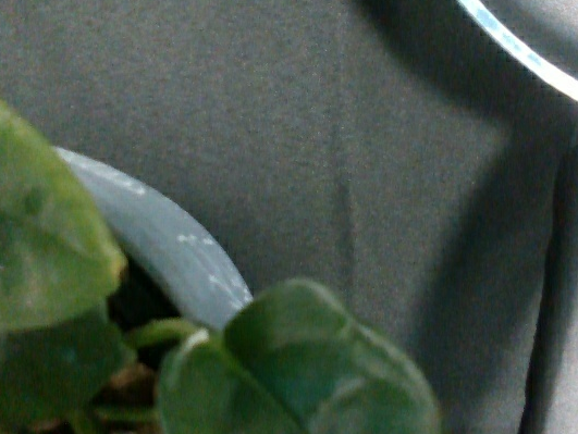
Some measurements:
the depth at the spot at (8, 127)?
6 cm.
the depth at the spot at (112, 141)?
23 cm.
the depth at the spot at (466, 419)?
23 cm.
the depth at the spot at (564, 257)?
19 cm.
